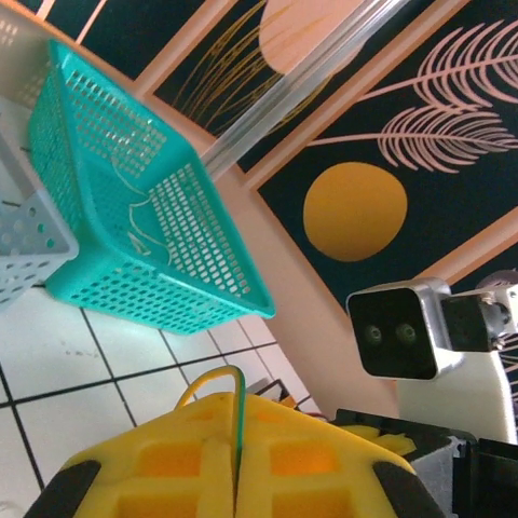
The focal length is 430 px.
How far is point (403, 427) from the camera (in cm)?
17.7
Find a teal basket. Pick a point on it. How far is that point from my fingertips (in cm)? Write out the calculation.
Where the fingertips would meet: at (228, 416), depth ≈ 9.4 cm
Teal basket: at (158, 218), depth ≈ 62.7 cm
Forward = object depth - fingertip depth = 62.7 - 9.4 = 53.3 cm
Right of the fingertips ≈ -9.6 cm
Down from the fingertips ≈ -9.7 cm
Total distance = √(forward² + right² + down²) = √(53.3² + (-9.6)² + (-9.7)²) = 55.0 cm
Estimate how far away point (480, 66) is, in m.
0.67
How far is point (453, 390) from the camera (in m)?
0.18
